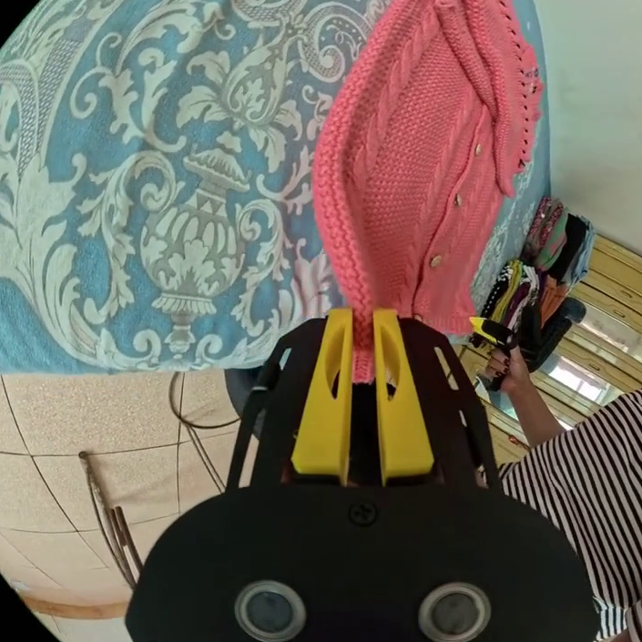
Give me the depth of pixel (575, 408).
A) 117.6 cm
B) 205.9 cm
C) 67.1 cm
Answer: A) 117.6 cm
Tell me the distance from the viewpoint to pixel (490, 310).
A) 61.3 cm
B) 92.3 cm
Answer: B) 92.3 cm
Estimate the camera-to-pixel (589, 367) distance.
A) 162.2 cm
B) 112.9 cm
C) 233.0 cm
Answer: B) 112.9 cm
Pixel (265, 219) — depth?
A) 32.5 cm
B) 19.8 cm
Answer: B) 19.8 cm
